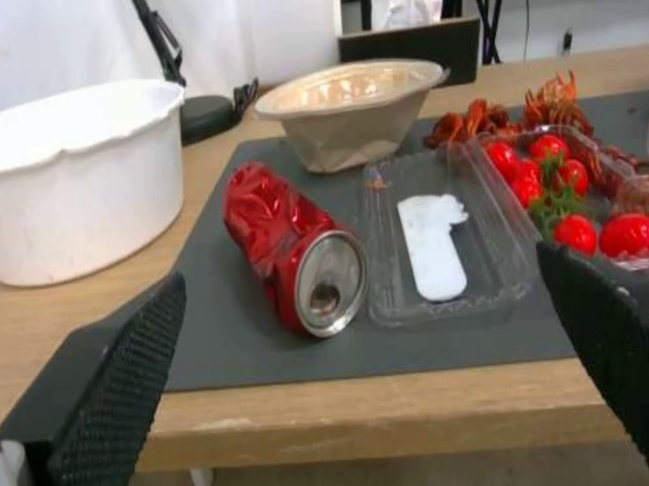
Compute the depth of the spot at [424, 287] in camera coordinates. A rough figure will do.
290 millimeters or so.

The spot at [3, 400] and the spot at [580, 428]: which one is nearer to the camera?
The spot at [580, 428] is closest.

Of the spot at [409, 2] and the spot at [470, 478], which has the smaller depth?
That's the spot at [409, 2].

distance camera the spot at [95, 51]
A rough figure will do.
804 millimeters from the camera.

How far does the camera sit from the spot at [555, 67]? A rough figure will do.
I'd estimate 724 millimeters.

